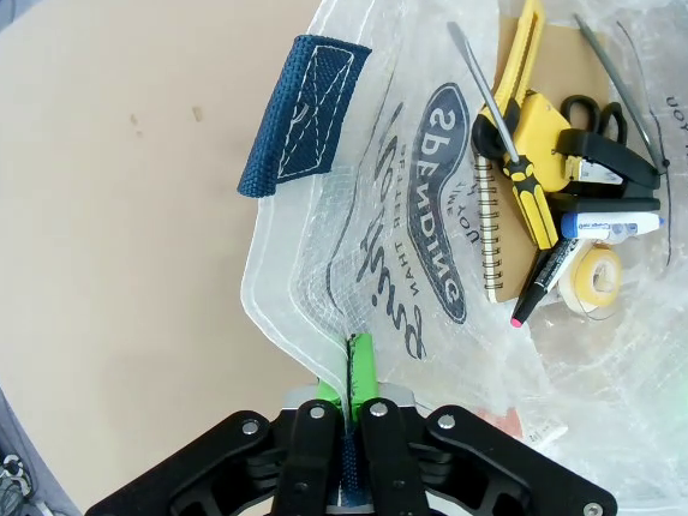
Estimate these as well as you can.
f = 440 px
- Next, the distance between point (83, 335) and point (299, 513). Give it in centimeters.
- I'd say 38.3 centimeters.
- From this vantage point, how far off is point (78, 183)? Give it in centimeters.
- That's 33.8 centimeters.
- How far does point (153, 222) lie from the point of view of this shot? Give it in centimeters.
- Point (153, 222) sits about 34.4 centimeters away.
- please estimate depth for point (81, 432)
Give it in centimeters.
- Point (81, 432) sits about 39.2 centimeters away.
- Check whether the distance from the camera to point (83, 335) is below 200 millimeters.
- No.
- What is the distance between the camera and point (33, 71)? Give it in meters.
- Somewhere near 0.316 meters.
